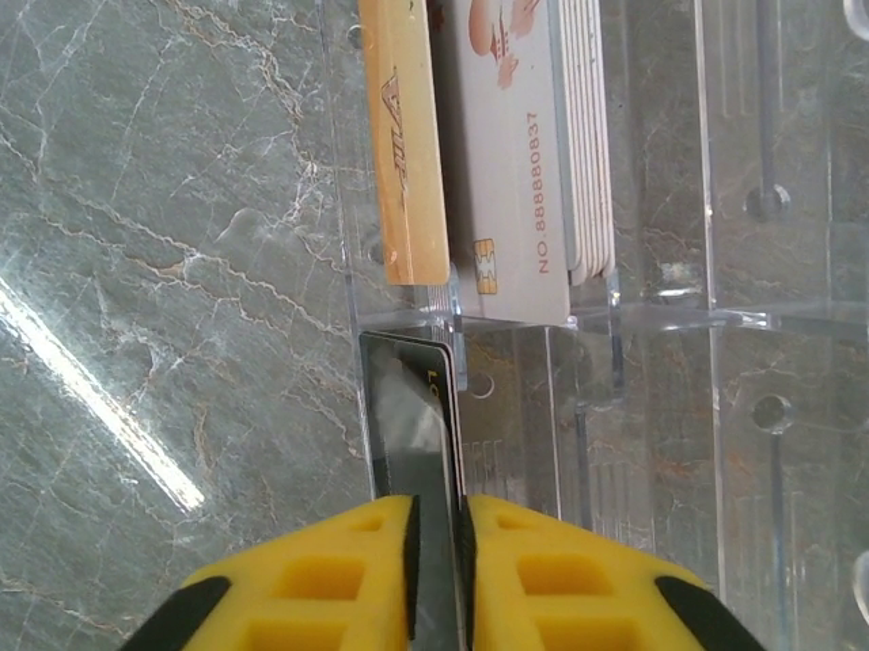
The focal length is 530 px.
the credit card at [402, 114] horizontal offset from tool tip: Left 9 mm.
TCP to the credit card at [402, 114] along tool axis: 59 mm.
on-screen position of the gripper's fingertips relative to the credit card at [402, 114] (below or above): Below.
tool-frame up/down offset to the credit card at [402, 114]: Up 62 mm.
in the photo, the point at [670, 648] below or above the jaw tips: Below.
